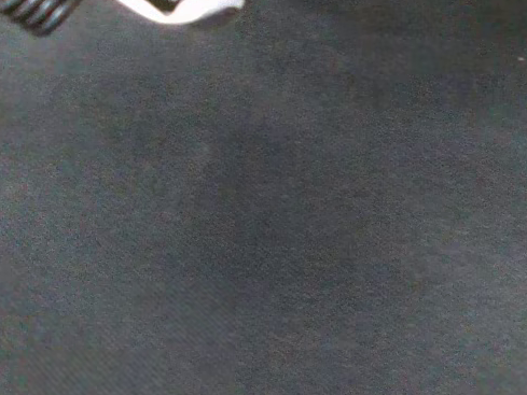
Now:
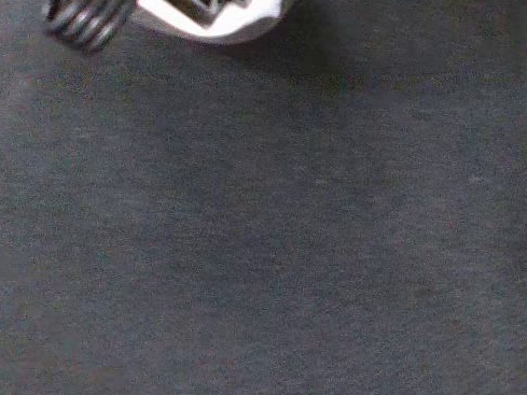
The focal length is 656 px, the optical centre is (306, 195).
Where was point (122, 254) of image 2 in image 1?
[305, 292]
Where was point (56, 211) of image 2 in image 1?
[248, 255]
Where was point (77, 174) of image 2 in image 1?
[261, 224]
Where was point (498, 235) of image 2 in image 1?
out of view
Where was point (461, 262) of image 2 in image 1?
out of view
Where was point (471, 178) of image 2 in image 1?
out of view
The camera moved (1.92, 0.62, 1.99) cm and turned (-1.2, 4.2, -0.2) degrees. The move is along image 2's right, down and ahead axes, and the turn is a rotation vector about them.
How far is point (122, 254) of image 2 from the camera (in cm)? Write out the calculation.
Same point in image 1: (305, 292)
Lens distortion: small
Corrected for the turn = (305, 292) rotated by (1.2, -4.2, 0.2) degrees = (257, 278)
Disparity in x = 257 - 122 = 135 px
Pixels from centre = 257 - 306 = -49 px
Depth = (focal length · move right - pixels from centre · move ahead) / disparity = (656 · 1.92 - (-49) · 1.99) / 135 = (1259.52 - (-97.51)) / 135 = 1357.03 / 135 = 10.1 cm
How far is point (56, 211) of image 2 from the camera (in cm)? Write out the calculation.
Same point in image 1: (248, 255)
Lens distortion: small
Corrected for the turn = (248, 255) rotated by (1.2, -4.2, 0.2) degrees = (199, 241)
Disparity in x = 199 - 56 = 143 px
Pixels from centre = 199 - 306 = -107 px
Depth = (focal length · move right - pixels from centre · move ahead) / disparity = (656 · 1.92 - (-107) · 1.99) / 143 = (1259.52 - (-212.93)) / 143 = 1472.45 / 143 = 10.3 cm
